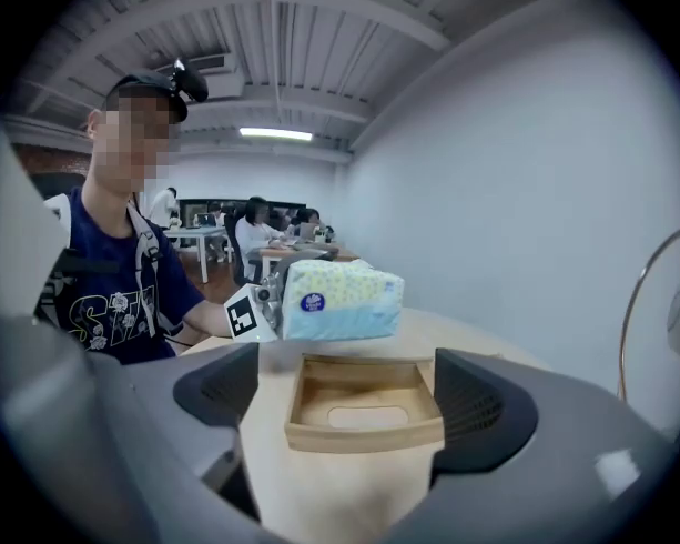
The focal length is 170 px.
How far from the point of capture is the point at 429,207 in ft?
4.450

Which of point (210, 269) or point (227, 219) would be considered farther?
point (210, 269)

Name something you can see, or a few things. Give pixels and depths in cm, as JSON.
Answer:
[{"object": "lifted pack", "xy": [342, 302], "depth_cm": 16.1}, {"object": "empty box", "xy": [364, 405], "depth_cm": 22.6}]

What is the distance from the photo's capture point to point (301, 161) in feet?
11.987

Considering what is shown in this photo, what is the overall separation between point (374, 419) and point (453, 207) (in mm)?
1439

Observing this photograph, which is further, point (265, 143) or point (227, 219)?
point (265, 143)

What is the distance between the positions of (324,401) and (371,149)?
10.649 feet

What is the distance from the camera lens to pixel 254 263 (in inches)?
52.16

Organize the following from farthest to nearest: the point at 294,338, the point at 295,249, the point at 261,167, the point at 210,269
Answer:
the point at 261,167 > the point at 210,269 > the point at 295,249 > the point at 294,338

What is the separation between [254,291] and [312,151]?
4093 millimetres

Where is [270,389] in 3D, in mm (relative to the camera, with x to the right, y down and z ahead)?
(-120, 201, 243)

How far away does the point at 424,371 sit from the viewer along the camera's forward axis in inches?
8.90

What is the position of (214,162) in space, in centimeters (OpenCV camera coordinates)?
(-313.9, -270.5, 314.0)

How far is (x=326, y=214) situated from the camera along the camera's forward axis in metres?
4.233

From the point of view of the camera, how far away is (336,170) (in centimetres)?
376.6

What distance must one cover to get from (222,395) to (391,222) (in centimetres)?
214.5

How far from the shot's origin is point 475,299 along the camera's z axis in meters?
0.954

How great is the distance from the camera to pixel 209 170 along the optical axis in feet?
10.381
